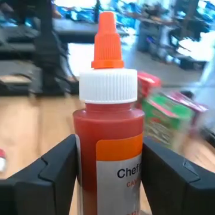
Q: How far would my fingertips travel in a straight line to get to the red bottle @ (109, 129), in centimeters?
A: 2.8 cm
